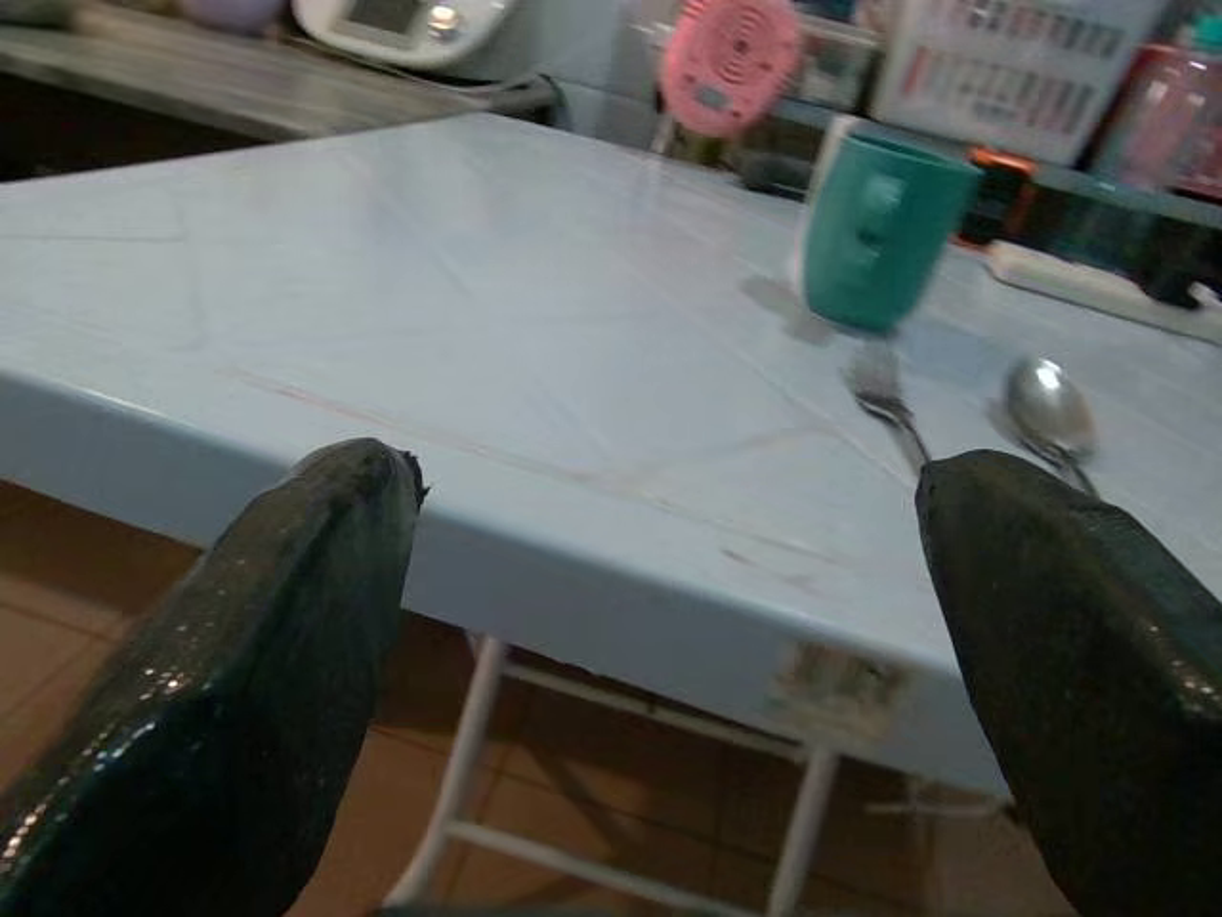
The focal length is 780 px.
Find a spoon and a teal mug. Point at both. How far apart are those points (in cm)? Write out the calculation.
Spoon: at (1045, 405), depth ≈ 33.4 cm
Teal mug: at (892, 199), depth ≈ 36.4 cm
Offset across the image ≈ 11.3 cm
Depth offset = 36.4 - 33.4 = 3.0 cm
Total distance = sqrt(offset across the image^2 + depth offset^2) = sqrt(11.3^2 + 3.0^2) = 11.7 cm
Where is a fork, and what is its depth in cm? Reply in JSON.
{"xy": [871, 377], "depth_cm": 36.0}
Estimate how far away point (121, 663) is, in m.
0.057
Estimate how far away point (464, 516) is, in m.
0.208
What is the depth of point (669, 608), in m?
0.204
